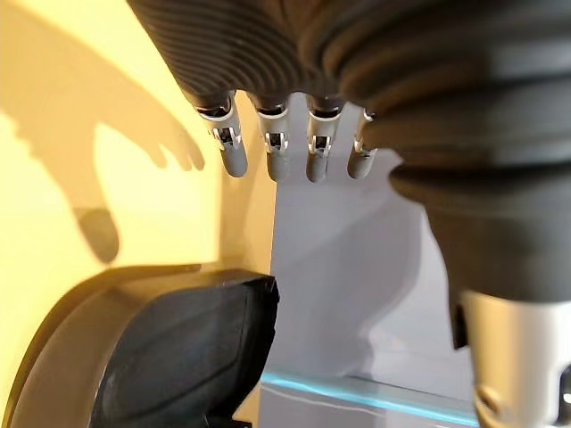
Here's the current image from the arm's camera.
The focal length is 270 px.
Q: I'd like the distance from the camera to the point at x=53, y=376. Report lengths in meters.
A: About 0.098 meters.
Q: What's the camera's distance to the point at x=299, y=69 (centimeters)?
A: About 7.3 centimeters.
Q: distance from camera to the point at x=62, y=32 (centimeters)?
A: About 10.0 centimeters.
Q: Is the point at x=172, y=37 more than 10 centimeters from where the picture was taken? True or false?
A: False.
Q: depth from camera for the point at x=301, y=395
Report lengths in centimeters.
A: About 67.5 centimeters.
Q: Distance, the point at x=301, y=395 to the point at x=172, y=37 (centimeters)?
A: About 77.7 centimeters.
